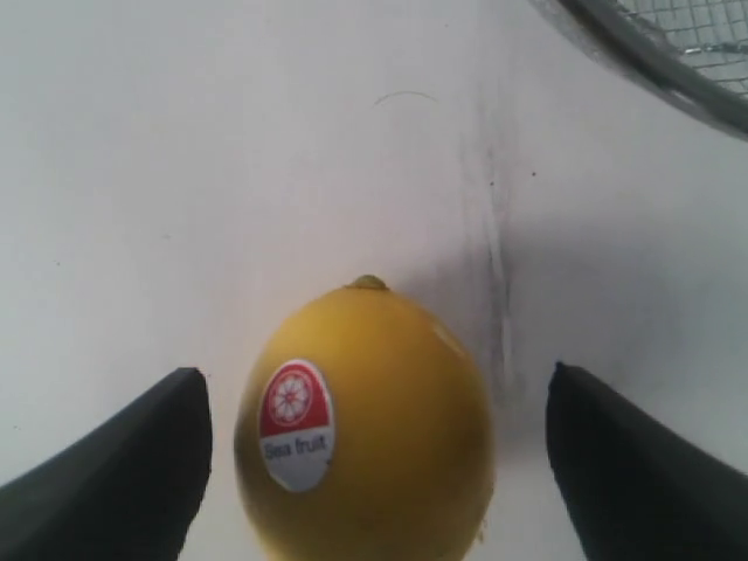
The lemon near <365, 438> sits 1.4 centimeters from the gripper's fingertips.
